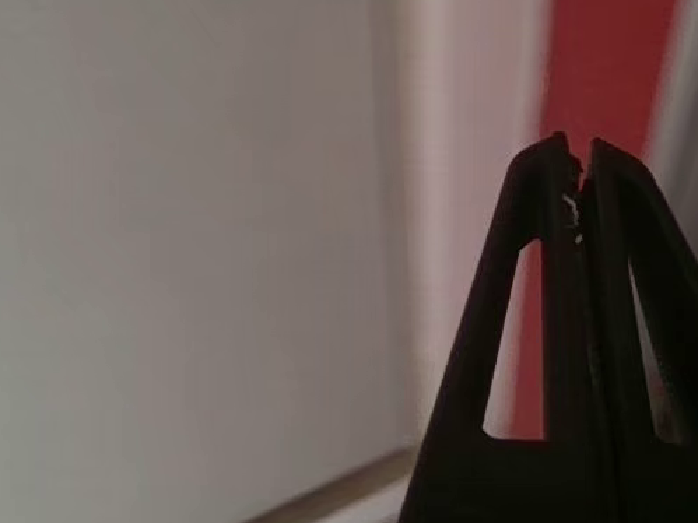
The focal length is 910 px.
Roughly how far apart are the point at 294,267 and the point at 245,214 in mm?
92

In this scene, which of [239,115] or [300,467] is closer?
[239,115]

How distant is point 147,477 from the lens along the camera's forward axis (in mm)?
1000

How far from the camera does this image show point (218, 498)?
1.091 metres

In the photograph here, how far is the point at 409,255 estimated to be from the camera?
3.026 ft

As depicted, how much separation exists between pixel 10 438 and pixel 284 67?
0.426m

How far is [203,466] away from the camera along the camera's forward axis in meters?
1.030

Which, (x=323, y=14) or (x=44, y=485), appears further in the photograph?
(x=44, y=485)

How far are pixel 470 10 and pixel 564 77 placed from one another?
100 millimetres

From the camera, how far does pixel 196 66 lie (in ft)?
2.202

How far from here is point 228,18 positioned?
65.4 centimetres

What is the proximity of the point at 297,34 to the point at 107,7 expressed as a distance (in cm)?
13.8

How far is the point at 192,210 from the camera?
76.5 centimetres

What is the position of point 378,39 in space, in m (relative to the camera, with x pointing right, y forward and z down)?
(0.024, 0.719, -0.178)

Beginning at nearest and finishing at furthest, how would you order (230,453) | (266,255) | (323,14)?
(323,14) < (266,255) < (230,453)

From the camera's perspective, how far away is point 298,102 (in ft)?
2.398

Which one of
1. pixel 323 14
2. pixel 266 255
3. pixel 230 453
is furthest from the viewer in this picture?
pixel 230 453

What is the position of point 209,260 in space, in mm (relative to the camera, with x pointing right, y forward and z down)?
(-117, 813, -3)

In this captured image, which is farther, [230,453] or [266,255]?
[230,453]

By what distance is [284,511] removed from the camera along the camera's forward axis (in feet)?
3.855

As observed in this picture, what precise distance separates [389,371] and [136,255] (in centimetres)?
37.9

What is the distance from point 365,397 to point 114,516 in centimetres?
29.1

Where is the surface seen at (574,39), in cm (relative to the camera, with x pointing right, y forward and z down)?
(17.9, 69.5, -17.7)
